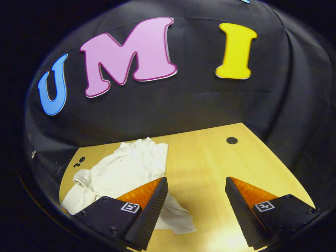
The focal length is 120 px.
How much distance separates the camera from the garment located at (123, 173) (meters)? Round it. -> roughly 0.40 m
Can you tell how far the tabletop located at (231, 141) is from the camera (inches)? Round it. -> roughly 18 in
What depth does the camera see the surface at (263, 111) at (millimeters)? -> roughly 461 mm
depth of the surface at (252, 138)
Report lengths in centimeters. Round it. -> roughly 43 cm
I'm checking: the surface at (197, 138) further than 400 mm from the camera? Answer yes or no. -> yes
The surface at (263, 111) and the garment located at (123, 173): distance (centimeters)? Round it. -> roughly 76 cm
